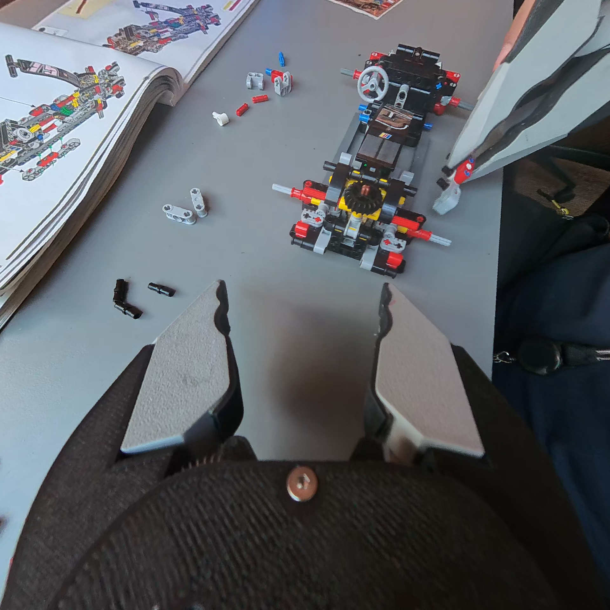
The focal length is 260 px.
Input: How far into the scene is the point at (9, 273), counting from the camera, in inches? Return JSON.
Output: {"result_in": 6.0}
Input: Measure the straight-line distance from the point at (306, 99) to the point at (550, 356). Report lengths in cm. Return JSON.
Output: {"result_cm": 31.3}
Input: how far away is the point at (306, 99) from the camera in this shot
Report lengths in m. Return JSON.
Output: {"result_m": 0.260}
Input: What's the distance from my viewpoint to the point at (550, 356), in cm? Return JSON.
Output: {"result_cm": 18.8}
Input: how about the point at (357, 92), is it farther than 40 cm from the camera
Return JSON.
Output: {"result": false}
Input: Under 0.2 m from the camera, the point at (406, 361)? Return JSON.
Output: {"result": true}
